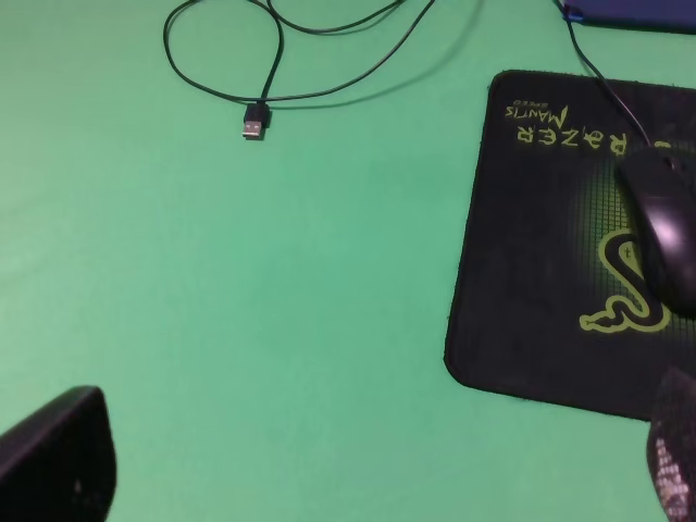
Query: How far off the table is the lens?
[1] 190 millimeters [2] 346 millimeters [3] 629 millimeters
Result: 2
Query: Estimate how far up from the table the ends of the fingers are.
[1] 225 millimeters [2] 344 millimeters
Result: 1
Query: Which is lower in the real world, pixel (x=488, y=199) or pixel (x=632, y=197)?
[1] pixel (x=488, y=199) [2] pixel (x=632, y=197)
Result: 1
